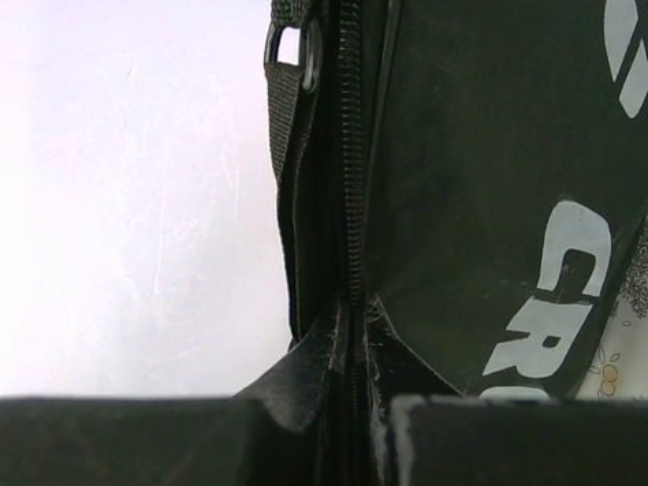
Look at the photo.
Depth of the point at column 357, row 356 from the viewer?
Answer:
0.098 meters.
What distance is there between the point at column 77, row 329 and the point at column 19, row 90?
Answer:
0.322 meters.
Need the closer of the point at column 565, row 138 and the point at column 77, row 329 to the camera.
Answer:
The point at column 565, row 138.
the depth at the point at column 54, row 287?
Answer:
0.729 meters.
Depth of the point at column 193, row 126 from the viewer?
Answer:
0.776 meters.
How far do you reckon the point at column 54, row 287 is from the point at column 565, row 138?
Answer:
0.693 meters.
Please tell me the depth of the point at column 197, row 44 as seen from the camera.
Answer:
0.775 meters.
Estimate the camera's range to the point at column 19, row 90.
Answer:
0.712 meters.
